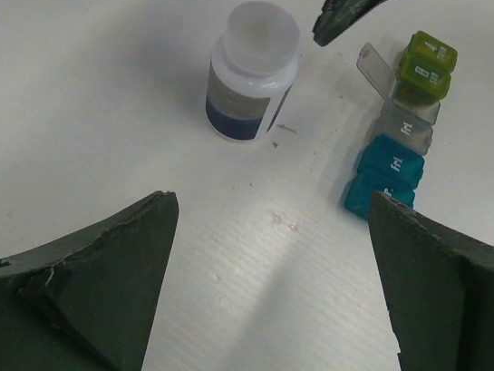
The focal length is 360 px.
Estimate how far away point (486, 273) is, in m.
0.067
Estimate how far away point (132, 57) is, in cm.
25.7
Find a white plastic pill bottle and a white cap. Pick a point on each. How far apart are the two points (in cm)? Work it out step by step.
White plastic pill bottle: at (255, 53), depth ≈ 17.5 cm
White cap: at (261, 37), depth ≈ 18.0 cm
Difference across the image ≈ 1.0 cm
Depth difference = 18.0 - 17.5 = 0.5 cm
Distance = √(difference across the image² + depth difference²) = √(1.0² + 0.5²) = 1.1 cm
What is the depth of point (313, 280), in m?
0.224
